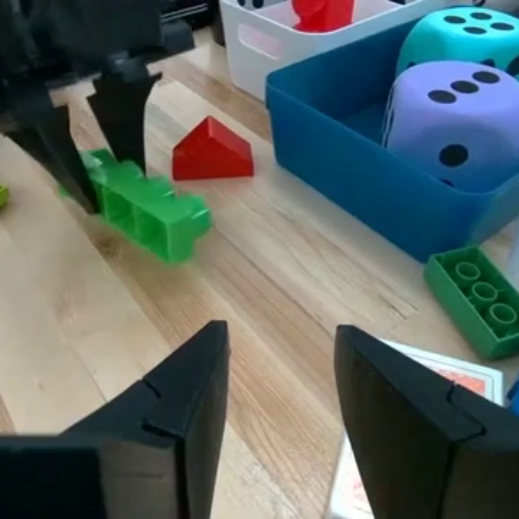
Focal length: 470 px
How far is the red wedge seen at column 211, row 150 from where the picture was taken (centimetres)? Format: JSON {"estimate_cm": 35.7}
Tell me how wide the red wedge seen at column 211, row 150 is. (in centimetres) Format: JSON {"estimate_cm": 6.2}
